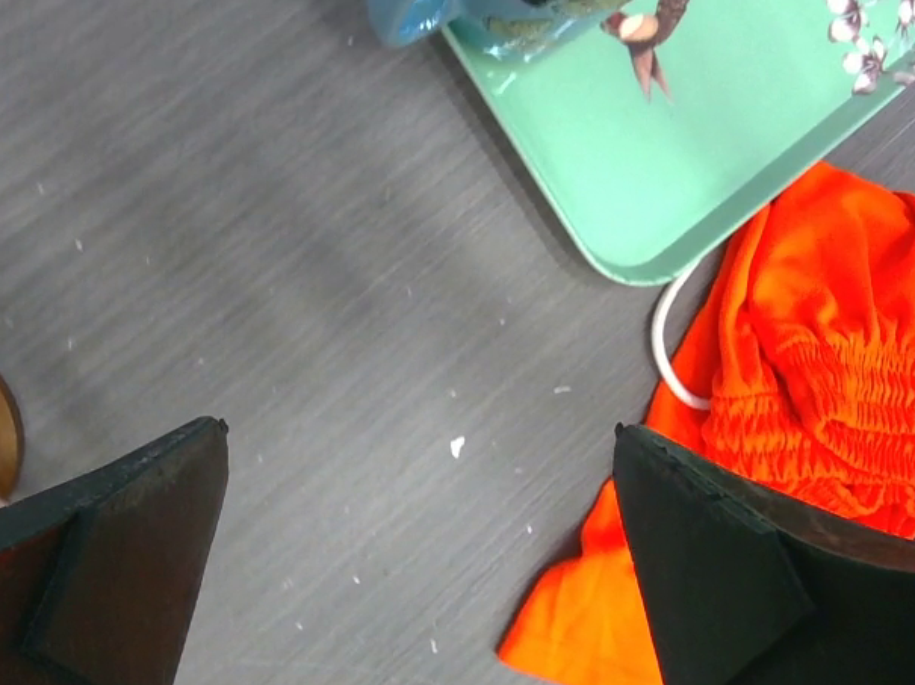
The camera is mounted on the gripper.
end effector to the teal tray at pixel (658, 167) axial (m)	0.221
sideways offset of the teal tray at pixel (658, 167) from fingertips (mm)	127 to the right
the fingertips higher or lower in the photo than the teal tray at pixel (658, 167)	lower
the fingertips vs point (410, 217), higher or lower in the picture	lower
